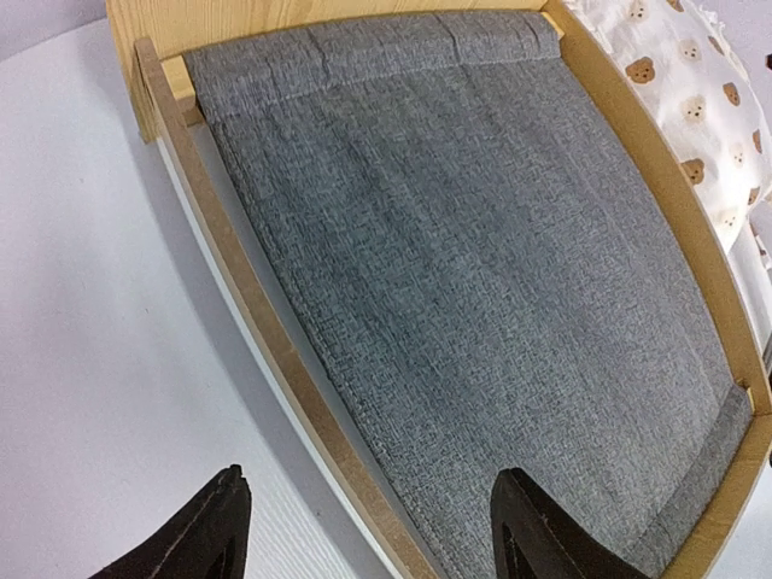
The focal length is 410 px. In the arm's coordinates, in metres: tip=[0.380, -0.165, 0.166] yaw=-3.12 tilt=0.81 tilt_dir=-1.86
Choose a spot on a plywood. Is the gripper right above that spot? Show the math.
Plywood: at (177, 24)
Where the gripper would land: (295, 444)
Gap right in the picture: about -0.097 m
Gap up in the picture: about 0.209 m
Picture right, in the arm's axes = (cos(yaw), sin(yaw)) = (cos(-3.12), sin(-3.12)) = (-1.000, -0.022)
Picture up, in the arm's axes = (-sin(yaw), cos(yaw)) = (0.022, -1.000)
Move = gap right * picture right + gap up * picture up = -0.097 * (-1.000, -0.022) + 0.209 * (0.022, -1.000) = (0.102, -0.207) m
New position = tip + move = (0.380, -0.165) + (0.102, -0.207) = (0.482, -0.372) m
Distance to move = sqrt(0.102^2 + (-0.207)^2) = 0.231 m
Lined up (within 0.02 m)? 0.231 >= 0.02, so no
